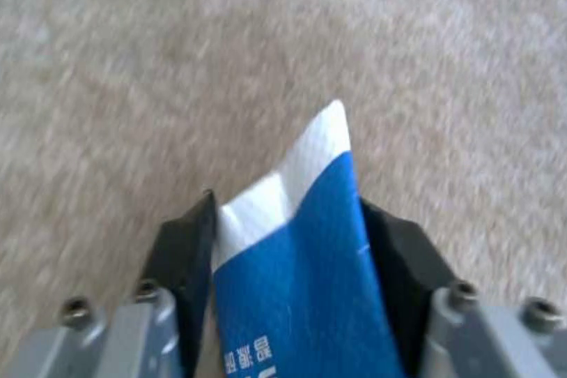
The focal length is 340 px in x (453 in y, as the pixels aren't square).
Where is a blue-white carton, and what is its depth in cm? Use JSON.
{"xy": [308, 321], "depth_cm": 10.6}
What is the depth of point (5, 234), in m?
0.121
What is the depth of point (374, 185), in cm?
16.8
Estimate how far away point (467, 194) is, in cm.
18.1
